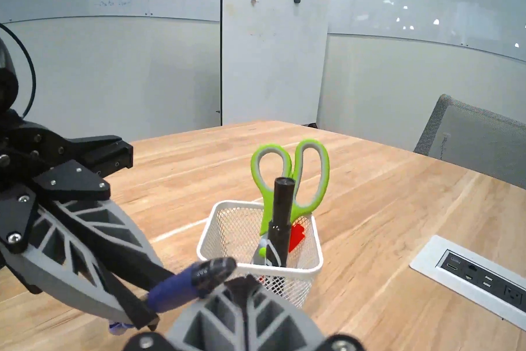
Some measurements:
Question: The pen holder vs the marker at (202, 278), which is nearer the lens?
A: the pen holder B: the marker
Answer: B

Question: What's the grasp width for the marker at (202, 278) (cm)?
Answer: 1.1 cm

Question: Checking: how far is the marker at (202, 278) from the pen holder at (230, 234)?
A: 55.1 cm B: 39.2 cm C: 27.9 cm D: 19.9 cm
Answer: D

